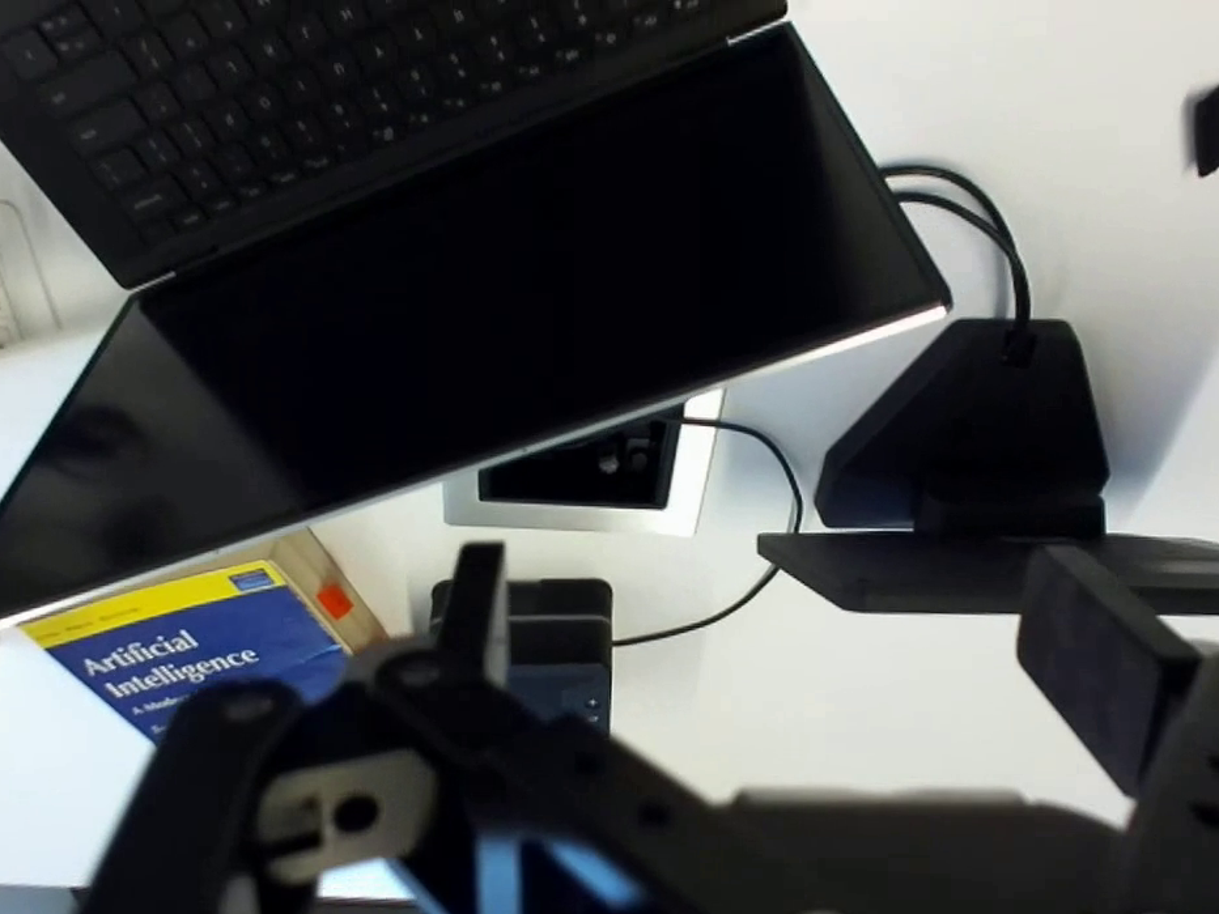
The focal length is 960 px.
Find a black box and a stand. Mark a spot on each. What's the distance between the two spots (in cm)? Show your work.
Black box: pixel (560, 654), depth ~ 57.9 cm
Stand: pixel (965, 432), depth ~ 53.4 cm
Gap in the image plane ~ 26.2 cm
Depth gap = 57.9 - 53.4 = 4.5 cm
Distance = sqrt(gap in the image plane**2 + depth gap**2) = sqrt(26.2**2 + 4.5**2) = 26.6 cm
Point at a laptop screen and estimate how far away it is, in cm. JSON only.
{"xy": [497, 287], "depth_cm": 34.2}
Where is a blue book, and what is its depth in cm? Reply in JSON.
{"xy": [220, 642], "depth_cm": 55.5}
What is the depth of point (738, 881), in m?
0.075
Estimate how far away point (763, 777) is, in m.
0.782
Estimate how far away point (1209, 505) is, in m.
0.601
